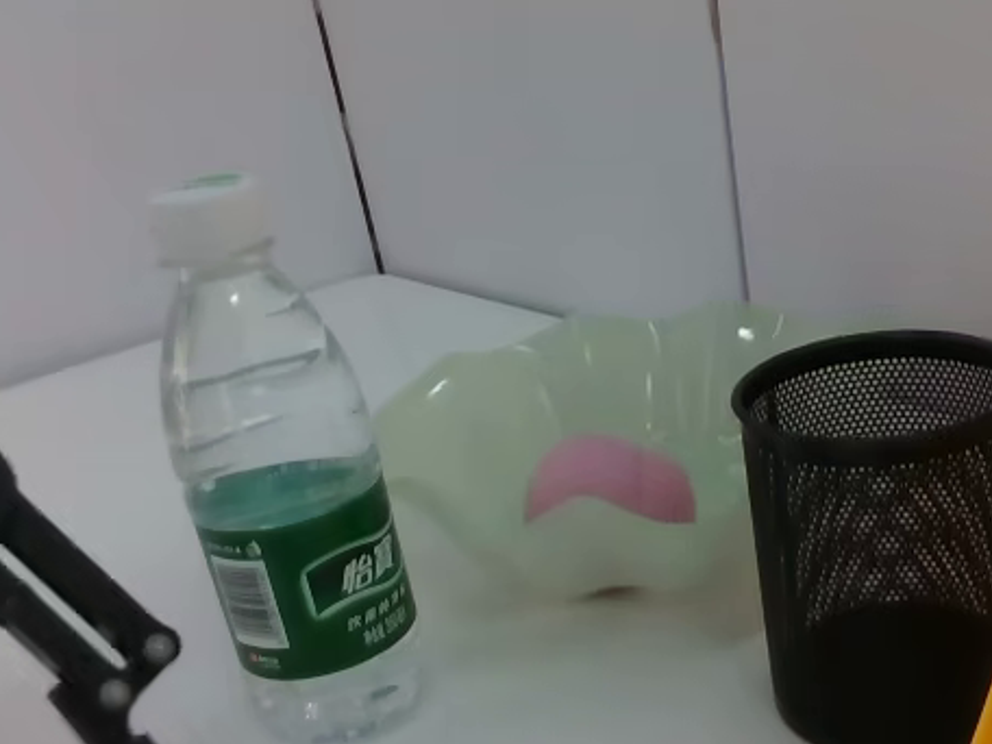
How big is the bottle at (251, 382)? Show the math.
Real span ≈ 17.9 cm
Opposite edges: (187, 185), (368, 735)
Apparent span = √((368 - 187)² + (735 - 185)²) = 579 px
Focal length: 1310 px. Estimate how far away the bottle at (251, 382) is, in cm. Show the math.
Distance = focal length × real span / apparent span = 1310 × 17.9 / 579 = 40.5 cm
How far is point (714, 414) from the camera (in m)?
0.595
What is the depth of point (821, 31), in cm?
58.1
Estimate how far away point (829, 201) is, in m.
0.614
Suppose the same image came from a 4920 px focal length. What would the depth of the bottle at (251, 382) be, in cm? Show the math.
Distance = focal length × real span / apparent span = 4920 × 17.9 / 579 = 152.1 cm
